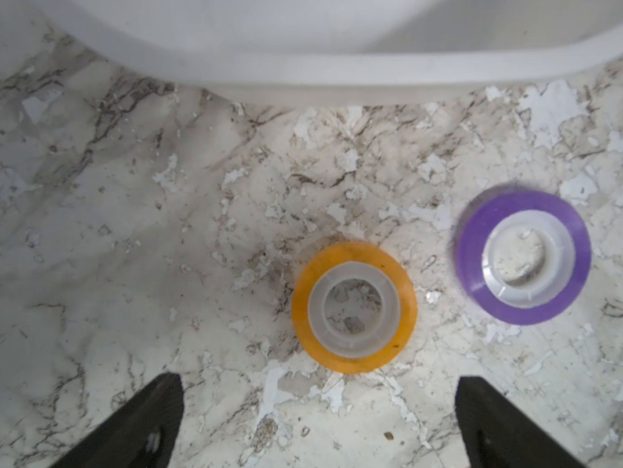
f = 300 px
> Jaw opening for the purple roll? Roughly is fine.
approx. 5 cm
